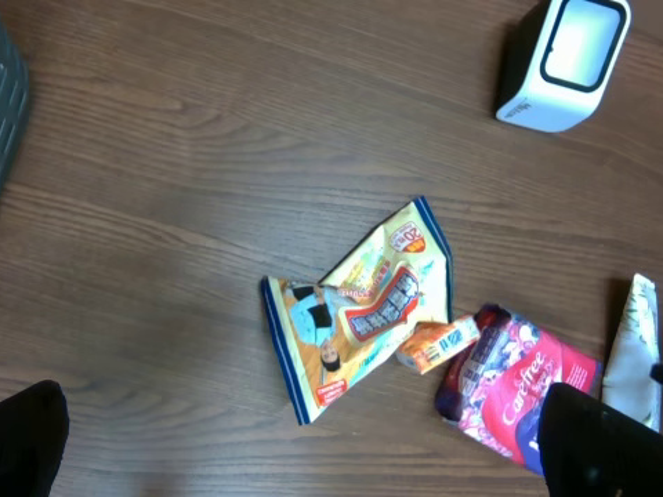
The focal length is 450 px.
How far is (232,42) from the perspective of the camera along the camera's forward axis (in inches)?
17.84

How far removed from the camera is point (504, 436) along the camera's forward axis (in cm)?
44.8

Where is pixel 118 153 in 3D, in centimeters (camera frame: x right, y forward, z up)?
(-20.8, 42.1, 9.2)

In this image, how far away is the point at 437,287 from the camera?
1.484ft

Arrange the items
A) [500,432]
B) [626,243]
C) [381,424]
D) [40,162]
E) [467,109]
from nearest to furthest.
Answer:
[40,162]
[500,432]
[381,424]
[467,109]
[626,243]

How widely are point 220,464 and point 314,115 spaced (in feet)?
1.208

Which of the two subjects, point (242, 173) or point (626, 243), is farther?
point (626, 243)

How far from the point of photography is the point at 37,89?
1.327 ft

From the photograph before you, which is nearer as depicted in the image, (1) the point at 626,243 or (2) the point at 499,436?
(2) the point at 499,436

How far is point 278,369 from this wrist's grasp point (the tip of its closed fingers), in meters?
0.372

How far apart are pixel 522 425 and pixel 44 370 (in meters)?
0.461

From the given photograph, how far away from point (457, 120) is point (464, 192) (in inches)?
3.18

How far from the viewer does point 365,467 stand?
18.59 inches

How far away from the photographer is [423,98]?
1.650ft

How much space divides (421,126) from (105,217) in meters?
0.343

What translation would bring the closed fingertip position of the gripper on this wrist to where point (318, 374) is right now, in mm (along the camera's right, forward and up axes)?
(-4, 299, -77)

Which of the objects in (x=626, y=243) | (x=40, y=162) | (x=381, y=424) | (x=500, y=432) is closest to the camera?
(x=40, y=162)

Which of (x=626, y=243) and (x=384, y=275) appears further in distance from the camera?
(x=626, y=243)

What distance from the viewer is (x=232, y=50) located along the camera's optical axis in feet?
1.486

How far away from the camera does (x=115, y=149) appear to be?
16.54 inches

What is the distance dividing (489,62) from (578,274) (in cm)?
26.5

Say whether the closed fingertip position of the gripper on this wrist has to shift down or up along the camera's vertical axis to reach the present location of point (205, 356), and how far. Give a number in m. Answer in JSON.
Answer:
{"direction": "down", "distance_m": 0.073}

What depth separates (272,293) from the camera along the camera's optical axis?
425mm

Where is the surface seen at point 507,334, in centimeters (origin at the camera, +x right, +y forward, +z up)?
(17.2, 45.5, -8.5)

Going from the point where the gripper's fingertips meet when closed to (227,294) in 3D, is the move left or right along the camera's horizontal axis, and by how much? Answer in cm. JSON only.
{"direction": "left", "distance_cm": 9.6}

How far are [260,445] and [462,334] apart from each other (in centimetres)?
22.9

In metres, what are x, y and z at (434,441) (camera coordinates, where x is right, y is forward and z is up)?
(0.110, 0.492, -0.208)
